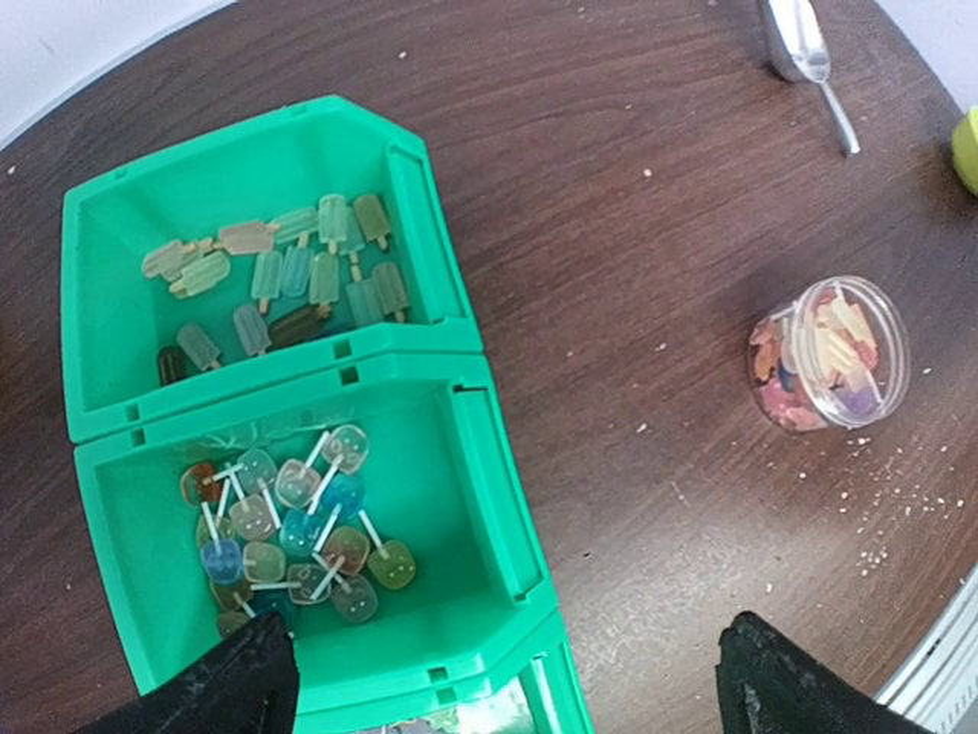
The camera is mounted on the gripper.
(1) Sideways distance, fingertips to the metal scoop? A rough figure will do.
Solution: It comes to 226 millimeters right.
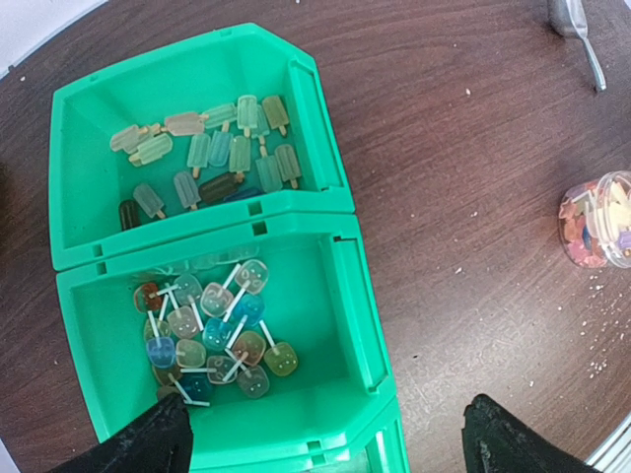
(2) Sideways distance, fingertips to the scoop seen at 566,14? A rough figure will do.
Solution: It comes to 267 millimeters right.
